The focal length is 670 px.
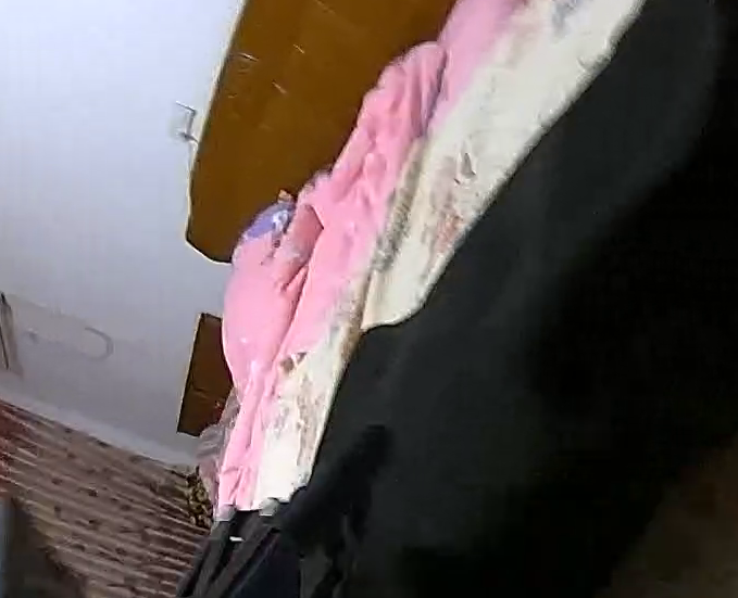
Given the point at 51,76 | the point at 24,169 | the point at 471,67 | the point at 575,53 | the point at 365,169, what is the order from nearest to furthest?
the point at 575,53, the point at 471,67, the point at 365,169, the point at 51,76, the point at 24,169

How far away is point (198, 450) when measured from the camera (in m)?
4.54

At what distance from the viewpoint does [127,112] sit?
247.0 centimetres

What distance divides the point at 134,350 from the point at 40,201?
3.762 ft

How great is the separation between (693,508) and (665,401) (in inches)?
1.86

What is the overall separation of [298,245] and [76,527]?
3.47 metres

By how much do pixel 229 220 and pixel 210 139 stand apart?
13.97 inches

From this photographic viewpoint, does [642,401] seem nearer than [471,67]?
Yes

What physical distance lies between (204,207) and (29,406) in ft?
9.69

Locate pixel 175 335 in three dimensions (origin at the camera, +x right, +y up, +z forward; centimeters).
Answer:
(-107.6, -18.1, 359.6)

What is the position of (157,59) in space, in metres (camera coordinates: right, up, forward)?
(-0.811, 0.855, 2.257)

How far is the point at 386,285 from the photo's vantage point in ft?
1.88

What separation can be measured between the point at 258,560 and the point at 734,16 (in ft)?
0.55

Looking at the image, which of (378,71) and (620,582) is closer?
(620,582)

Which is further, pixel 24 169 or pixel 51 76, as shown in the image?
pixel 24 169

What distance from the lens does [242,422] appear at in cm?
178.1

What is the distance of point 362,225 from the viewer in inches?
53.42

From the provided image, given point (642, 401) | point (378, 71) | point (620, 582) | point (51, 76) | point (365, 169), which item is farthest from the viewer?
point (51, 76)

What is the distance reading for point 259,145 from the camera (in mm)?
2302

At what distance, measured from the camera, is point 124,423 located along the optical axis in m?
4.58

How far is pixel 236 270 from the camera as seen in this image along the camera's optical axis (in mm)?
2347

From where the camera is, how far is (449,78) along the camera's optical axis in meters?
1.39

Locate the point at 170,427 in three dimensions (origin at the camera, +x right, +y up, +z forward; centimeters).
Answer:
(-140.8, -83.5, 446.2)
